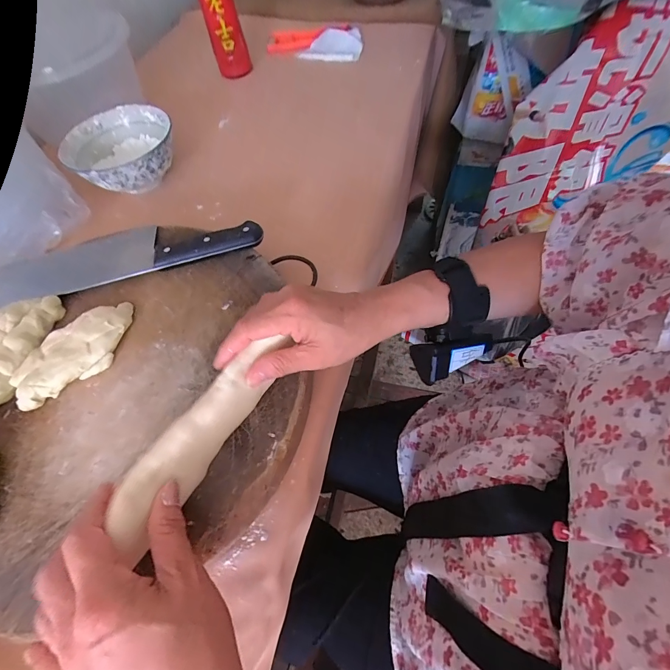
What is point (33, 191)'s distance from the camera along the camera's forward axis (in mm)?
425

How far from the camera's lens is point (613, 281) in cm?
23.3

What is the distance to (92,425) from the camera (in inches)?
11.05

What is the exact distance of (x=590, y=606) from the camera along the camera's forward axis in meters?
0.162

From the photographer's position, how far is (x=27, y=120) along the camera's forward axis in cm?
53.9

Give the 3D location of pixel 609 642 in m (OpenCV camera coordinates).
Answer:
(0.121, 0.135, 0.149)

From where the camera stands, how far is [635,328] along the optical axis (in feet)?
0.682

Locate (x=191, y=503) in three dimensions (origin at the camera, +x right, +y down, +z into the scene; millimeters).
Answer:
(-104, 122, 245)

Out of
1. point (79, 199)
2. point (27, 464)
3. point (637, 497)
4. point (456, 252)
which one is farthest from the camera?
point (456, 252)

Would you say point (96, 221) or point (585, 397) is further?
point (96, 221)

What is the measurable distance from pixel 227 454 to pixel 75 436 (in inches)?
5.22

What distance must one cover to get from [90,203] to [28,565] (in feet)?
1.420

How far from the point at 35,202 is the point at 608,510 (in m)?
0.628

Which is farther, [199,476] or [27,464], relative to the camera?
[27,464]

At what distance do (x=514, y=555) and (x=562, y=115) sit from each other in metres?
0.652

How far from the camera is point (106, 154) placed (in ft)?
1.651

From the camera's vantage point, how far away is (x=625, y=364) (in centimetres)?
20.6

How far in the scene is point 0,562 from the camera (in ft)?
0.774

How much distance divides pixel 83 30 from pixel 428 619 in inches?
35.39

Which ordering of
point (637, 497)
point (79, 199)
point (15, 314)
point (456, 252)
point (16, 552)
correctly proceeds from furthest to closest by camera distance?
point (456, 252), point (79, 199), point (15, 314), point (16, 552), point (637, 497)

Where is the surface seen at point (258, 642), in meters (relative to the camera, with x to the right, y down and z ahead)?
(-0.054, 0.216, 0.238)

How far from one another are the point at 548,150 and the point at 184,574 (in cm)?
74.3

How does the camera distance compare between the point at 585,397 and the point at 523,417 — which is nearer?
the point at 585,397
